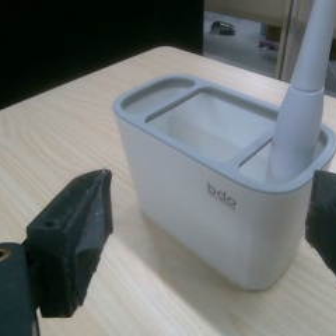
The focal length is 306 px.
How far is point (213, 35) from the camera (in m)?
2.443
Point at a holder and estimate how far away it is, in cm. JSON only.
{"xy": [214, 184], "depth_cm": 17.3}
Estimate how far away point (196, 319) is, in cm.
21.6
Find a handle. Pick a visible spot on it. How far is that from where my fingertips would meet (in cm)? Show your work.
Where the fingertips would meet: pixel (205, 185), depth ≈ 11.2 cm
Handle: pixel (301, 91), depth ≈ 15.0 cm
Forward = object depth − fingertip depth = 15.0 − 11.2 = 3.8 cm
Right of the fingertips ≈ 5.0 cm
Down from the fingertips ≈ -4.4 cm
Distance = √(forward² + right² + down²) = √(3.8² + 5.0² + (-4.4)²) = 7.7 cm
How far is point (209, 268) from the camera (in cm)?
24.6
